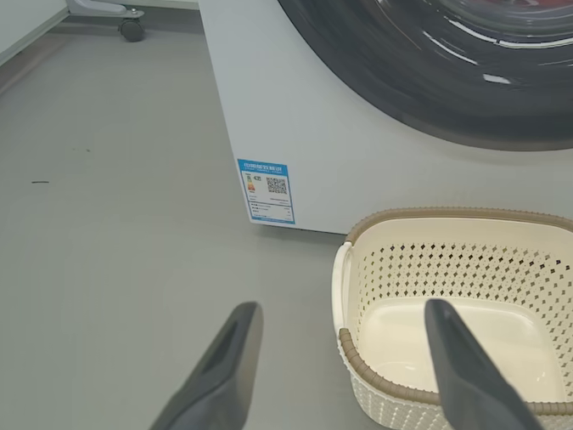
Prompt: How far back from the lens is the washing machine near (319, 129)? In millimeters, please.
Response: 445 mm

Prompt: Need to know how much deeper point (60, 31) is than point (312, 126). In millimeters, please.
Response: 691 mm

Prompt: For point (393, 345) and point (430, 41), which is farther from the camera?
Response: Point (393, 345)

